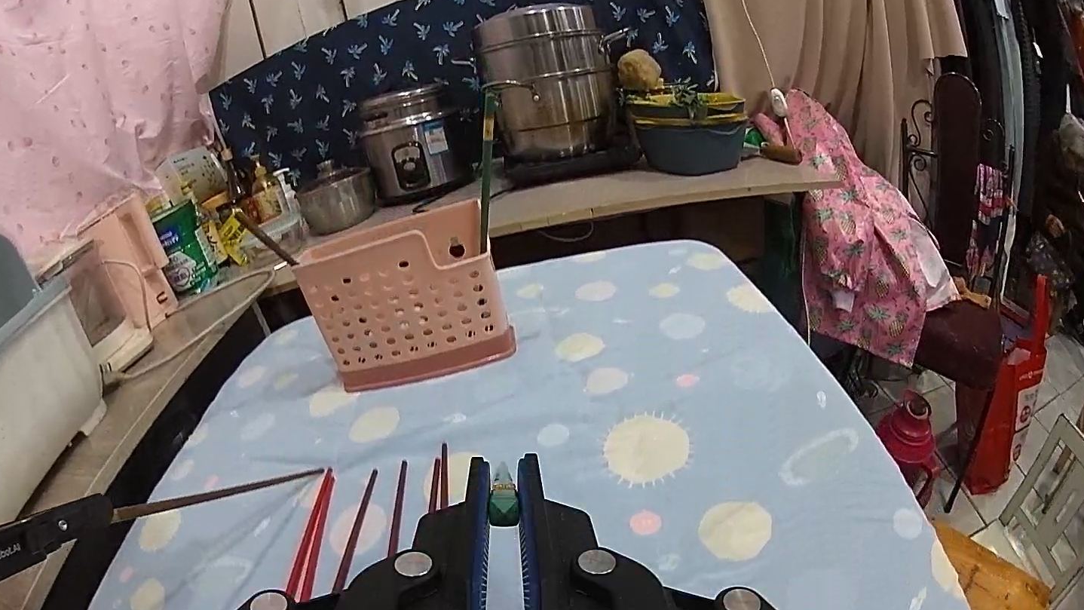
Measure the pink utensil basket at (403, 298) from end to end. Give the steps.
Actual size ≈ 16.1 cm
Endpoints: (382, 224), (424, 379)
Apparent size = √((424 − 382)² + (379 − 224)²) = 161 px
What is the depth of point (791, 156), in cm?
77.1
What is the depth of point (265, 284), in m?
0.719
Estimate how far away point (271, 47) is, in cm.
107.4
